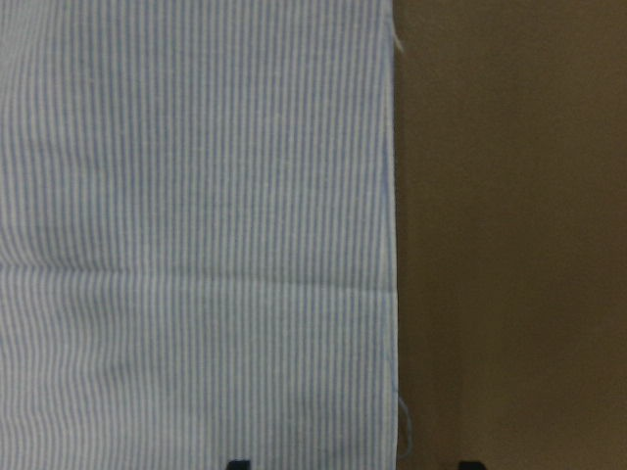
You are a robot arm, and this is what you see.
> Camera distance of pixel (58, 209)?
139mm
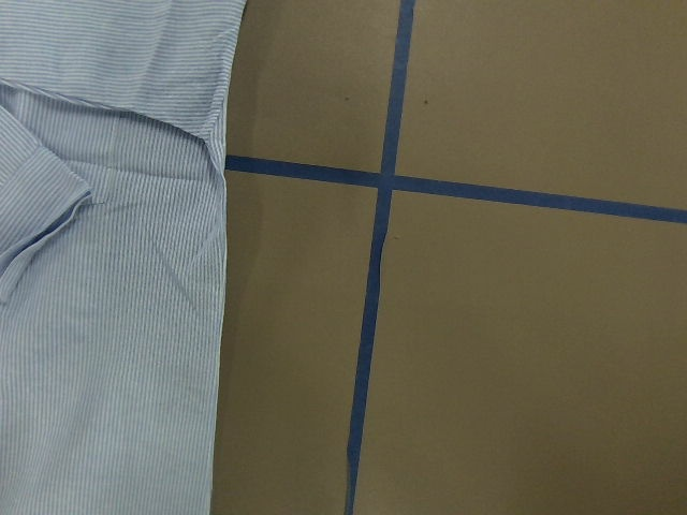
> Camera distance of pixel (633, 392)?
367mm
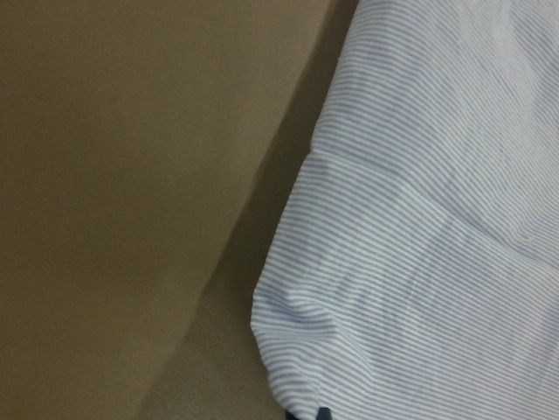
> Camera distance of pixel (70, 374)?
150mm
